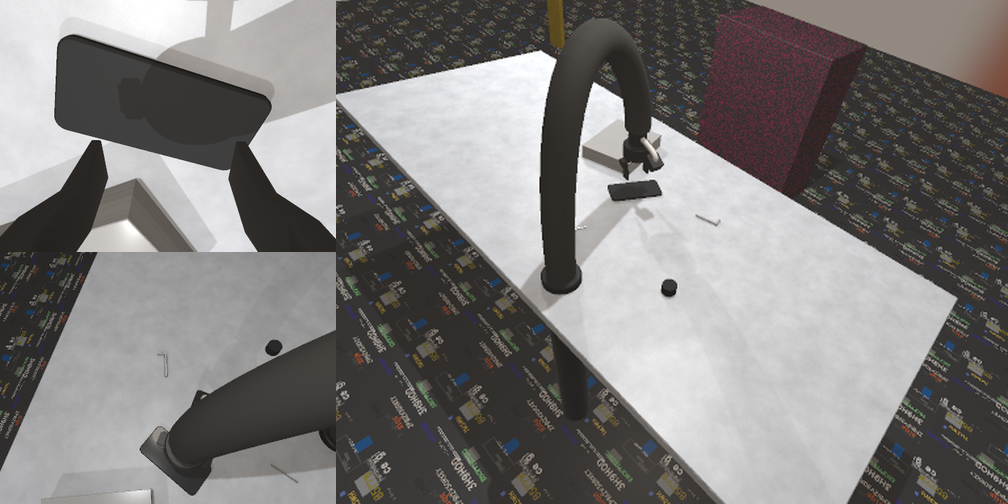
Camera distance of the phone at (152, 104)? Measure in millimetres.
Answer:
151
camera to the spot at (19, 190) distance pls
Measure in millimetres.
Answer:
217
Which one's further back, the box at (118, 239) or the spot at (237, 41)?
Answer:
box at (118, 239)
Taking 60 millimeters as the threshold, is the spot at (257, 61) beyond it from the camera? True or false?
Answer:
true
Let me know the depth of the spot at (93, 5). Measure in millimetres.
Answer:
126
